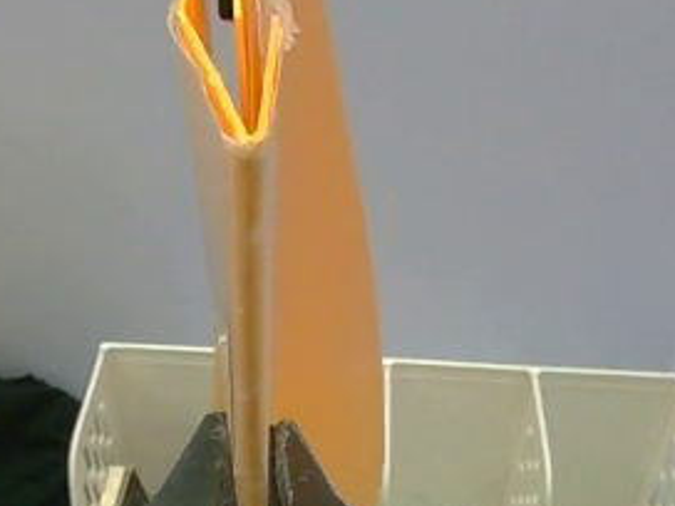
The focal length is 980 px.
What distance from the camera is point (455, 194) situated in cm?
69.2

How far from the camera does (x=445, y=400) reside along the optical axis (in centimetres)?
56.0

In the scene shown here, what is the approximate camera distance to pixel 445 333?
772mm

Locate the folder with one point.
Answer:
[281, 207]

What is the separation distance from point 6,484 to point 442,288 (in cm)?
37.6

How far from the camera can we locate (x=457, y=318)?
2.504ft

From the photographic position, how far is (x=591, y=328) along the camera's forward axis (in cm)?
77.6

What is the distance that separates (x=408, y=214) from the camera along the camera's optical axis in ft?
2.300

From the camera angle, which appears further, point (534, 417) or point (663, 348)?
point (663, 348)

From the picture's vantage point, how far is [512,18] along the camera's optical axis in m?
0.616

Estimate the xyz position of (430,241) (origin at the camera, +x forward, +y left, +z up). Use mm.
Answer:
(717, -66, 7)

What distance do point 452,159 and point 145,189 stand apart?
212 millimetres

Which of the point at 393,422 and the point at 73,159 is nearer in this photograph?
the point at 393,422

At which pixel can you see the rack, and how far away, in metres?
(542, 455), 0.509 metres

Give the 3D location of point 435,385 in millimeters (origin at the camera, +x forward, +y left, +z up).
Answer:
(553, -55, -75)

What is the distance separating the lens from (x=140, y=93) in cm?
63.1

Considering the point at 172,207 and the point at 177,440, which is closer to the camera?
the point at 177,440

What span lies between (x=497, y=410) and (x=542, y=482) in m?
0.064

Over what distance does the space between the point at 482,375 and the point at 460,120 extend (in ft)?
0.624
